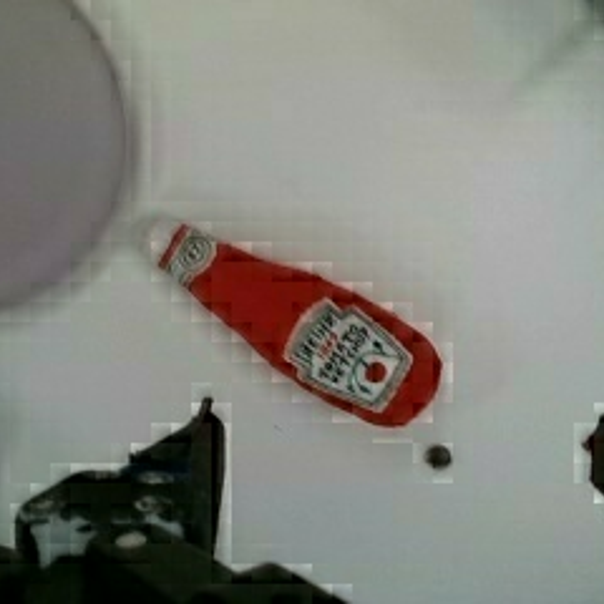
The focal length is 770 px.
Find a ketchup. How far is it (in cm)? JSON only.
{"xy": [328, 338], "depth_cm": 48.3}
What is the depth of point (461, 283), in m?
0.515
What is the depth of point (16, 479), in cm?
51.1
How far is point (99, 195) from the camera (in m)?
0.486
